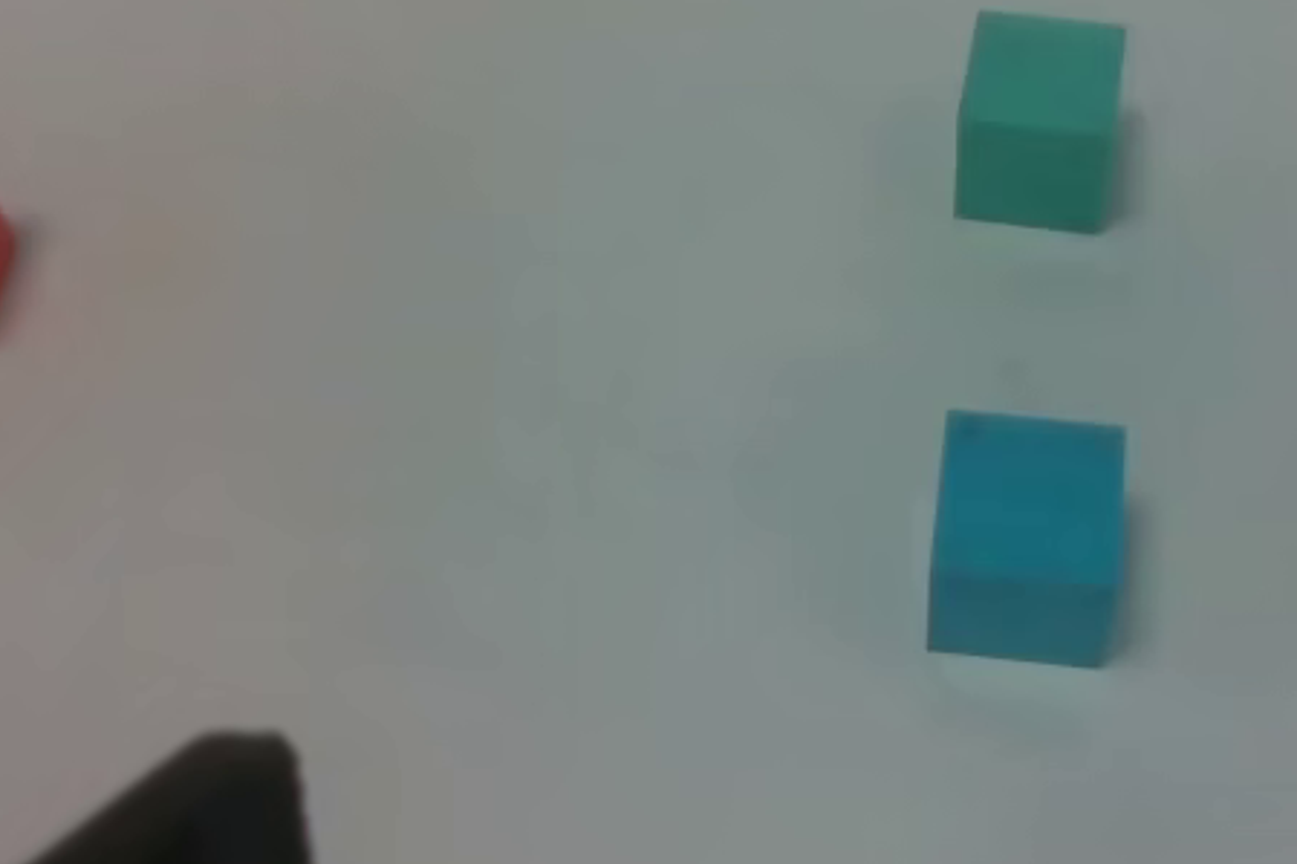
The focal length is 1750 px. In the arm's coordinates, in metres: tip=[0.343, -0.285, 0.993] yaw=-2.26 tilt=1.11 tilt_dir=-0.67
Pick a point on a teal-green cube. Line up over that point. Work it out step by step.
Teal-green cube: pixel (1041, 105)
Spot straight below the gripper: below the image
Gap right in the image ~ 0.045 m
Gap up in the image ~ 0.300 m
Image right, in the arm's axes = (cos(yaw), sin(yaw)) = (cos(-2.26), sin(-2.26)) = (-0.636, -0.772)
Image up, in the arm's axes = (-sin(yaw), cos(yaw)) = (0.772, -0.636)
Move = gap right * image right + gap up * image up = 0.045 * (-0.636, -0.772) + 0.300 * (0.772, -0.636) = (0.203, -0.226) m
Target = tip + move = (0.343, -0.285) + (0.203, -0.226) = (0.546, -0.511) m
Distance to move = sqrt(0.203**2 + (-0.226)**2) = 0.304 m
Lined up already (within 0.02 m)? 0.304 >= 0.02, so no
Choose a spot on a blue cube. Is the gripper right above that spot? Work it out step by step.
Blue cube: pixel (1026, 567)
Spot straight below the gripper: below the image
Gap right in the image ~ 0.030 m
Gap up in the image ~ 0.158 m
Image right, in the arm's axes = (cos(yaw), sin(yaw)) = (cos(-2.26), sin(-2.26)) = (-0.636, -0.772)
Image up, in the arm's axes = (-sin(yaw), cos(yaw)) = (0.772, -0.636)
Move = gap right * image right + gap up * image up = 0.030 * (-0.636, -0.772) + 0.158 * (0.772, -0.636) = (0.103, -0.124) m
Target = tip + move = (0.343, -0.285) + (0.103, -0.124) = (0.446, -0.409) m
Distance to move = sqrt(0.103**2 + (-0.124)**2) = 0.161 m
Lined up (within 0.02 m)? 0.161 >= 0.02, so no
